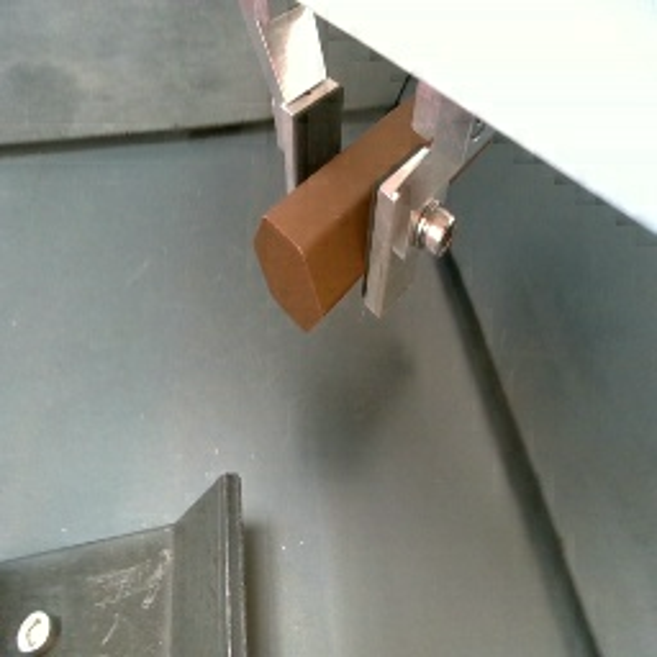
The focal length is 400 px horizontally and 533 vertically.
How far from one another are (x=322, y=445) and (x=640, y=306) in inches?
5.31

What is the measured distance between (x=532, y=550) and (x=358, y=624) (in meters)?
0.08

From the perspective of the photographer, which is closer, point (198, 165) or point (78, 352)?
point (78, 352)

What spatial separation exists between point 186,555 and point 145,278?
0.13 metres

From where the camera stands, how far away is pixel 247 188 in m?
0.26

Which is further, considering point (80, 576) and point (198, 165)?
point (198, 165)

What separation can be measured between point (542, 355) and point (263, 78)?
8.69 inches

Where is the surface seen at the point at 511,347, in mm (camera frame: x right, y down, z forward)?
(89, 6, 185)

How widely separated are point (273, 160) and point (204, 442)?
0.16 metres

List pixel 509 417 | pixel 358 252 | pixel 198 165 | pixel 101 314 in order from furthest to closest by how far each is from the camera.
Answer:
1. pixel 198 165
2. pixel 101 314
3. pixel 509 417
4. pixel 358 252

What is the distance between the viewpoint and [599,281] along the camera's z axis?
0.17m

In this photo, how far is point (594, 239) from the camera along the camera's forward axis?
0.17 m

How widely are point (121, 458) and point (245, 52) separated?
211mm

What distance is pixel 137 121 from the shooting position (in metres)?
0.27

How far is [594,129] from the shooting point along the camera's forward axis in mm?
60

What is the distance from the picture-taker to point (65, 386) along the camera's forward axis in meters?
0.19

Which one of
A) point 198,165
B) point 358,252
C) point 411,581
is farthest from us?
point 198,165

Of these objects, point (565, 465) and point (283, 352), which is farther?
point (283, 352)

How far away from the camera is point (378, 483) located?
17.5cm

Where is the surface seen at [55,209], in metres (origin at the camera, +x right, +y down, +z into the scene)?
(-0.167, -0.058, 0.250)

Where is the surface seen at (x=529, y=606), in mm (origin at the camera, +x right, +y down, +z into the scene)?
(81, 80, 154)

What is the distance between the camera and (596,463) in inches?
5.98

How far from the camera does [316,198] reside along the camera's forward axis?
0.430ft
